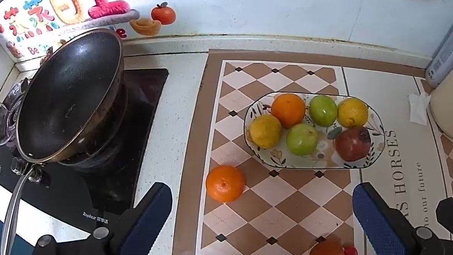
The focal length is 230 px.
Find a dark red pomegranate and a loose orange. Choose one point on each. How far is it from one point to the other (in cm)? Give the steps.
Dark red pomegranate: at (353, 143), depth ≈ 36.3 cm
Loose orange: at (225, 183), depth ≈ 34.6 cm
Difference in the image plane ≈ 21.8 cm
Depth difference = 36.3 - 34.6 = 1.7 cm
Straight-line distance = √(difference in the image plane² + depth difference²) = √(21.8² + 1.7²) = 21.9 cm
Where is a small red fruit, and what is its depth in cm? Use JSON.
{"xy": [350, 254], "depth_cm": 30.7}
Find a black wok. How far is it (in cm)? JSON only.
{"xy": [67, 103], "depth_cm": 39.4}
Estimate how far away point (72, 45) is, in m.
0.388
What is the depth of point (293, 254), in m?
0.331
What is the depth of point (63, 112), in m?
0.382
